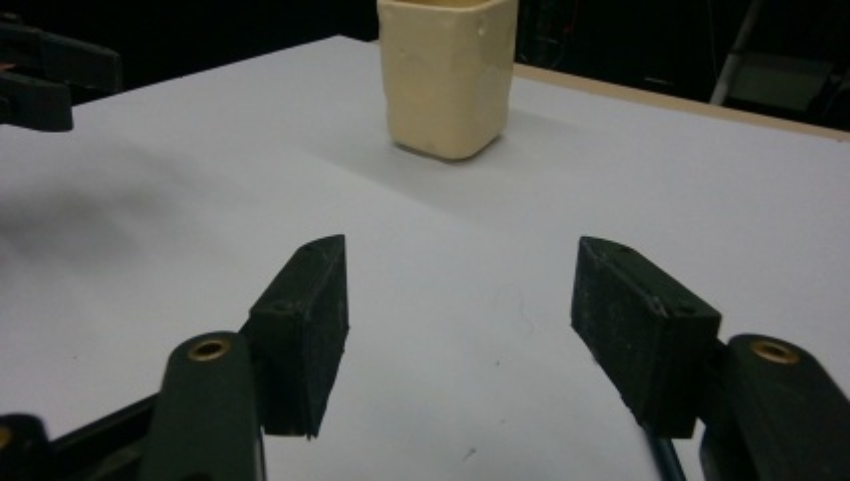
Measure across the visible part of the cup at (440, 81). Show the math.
Actual size ≈ 9.4 cm
Edge pixels: (383, 81), (510, 81)
Size in the image = 510 − 383 = 127 px
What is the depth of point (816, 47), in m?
1.410
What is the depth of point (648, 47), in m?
1.557
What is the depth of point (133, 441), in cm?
6.3
